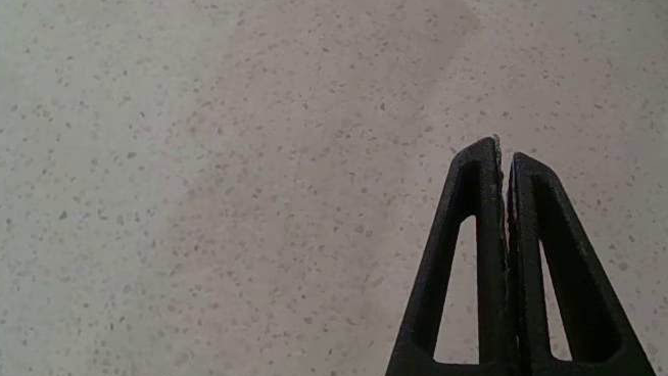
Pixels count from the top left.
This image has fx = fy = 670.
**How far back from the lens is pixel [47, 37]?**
0.404 m

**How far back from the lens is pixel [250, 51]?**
0.386 m

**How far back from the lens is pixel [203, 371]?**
0.293 m

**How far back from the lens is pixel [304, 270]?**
0.312 m

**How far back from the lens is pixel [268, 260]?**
0.316 m

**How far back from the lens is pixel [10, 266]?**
0.330 m

